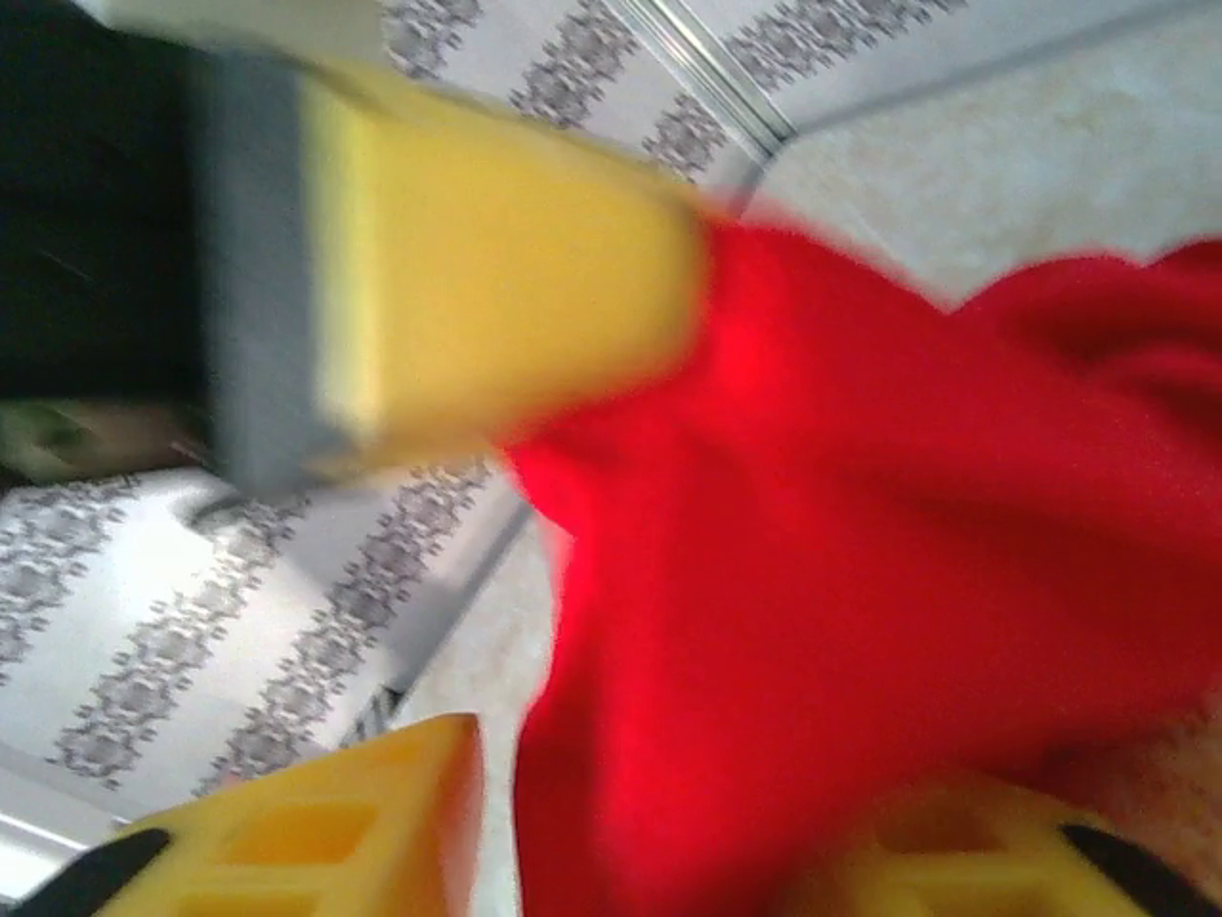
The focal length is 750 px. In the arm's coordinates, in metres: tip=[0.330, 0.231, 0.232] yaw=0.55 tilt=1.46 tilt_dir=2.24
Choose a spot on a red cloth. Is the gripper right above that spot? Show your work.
Red cloth: at (766, 501)
Going straight down, the gripper lands: below the picture
Error right in the picture ≈ 0.038 m
Error up in the picture ≈ 0.000 m
Picture right, in the arm's axes = (cos(yaw), sin(yaw)) = (cos(0.55), sin(0.55)) = (0.853, 0.523)
Picture up, in the arm's axes = (-sin(yaw), cos(yaw)) = (-0.523, 0.853)
Move = error right × picture right + error up × picture up = 0.038 × (0.853, 0.523) + 0.000 × (-0.523, 0.853) = (0.032, 0.020) m
New position = tip + move = (0.330, 0.231) + (0.032, 0.020) = (0.362, 0.251) m
Length of the move = √(0.032² + 0.020²) = 0.038 m
Lined up (within 0.02 m)? 0.038 ≥ 0.02, so no
